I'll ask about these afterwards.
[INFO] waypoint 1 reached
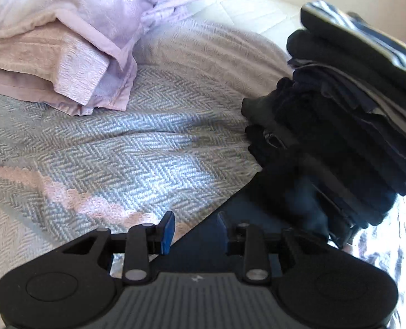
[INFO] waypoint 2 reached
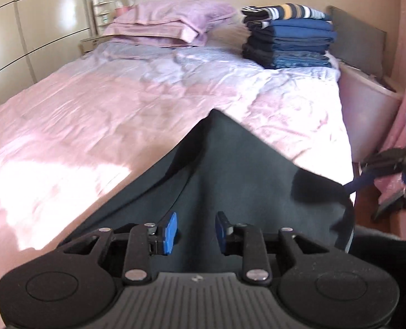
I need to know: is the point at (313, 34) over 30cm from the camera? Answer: Yep
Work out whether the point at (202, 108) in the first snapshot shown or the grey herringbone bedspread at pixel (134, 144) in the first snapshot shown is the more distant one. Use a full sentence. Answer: Between the point at (202, 108) in the first snapshot shown and the grey herringbone bedspread at pixel (134, 144) in the first snapshot shown, the object deeper in the scene is the point at (202, 108) in the first snapshot shown.
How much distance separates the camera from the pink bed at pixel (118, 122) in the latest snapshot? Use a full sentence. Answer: The pink bed at pixel (118, 122) in the latest snapshot appears at a camera distance of 47.4cm.
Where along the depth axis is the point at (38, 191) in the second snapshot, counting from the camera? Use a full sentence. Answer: The distance between the lens and the point at (38, 191) in the second snapshot is 30.7cm.
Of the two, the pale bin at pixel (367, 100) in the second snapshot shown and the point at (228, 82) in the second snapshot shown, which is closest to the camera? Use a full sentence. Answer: Of the pale bin at pixel (367, 100) in the second snapshot shown and the point at (228, 82) in the second snapshot shown, nearest the camera position is the point at (228, 82) in the second snapshot shown.
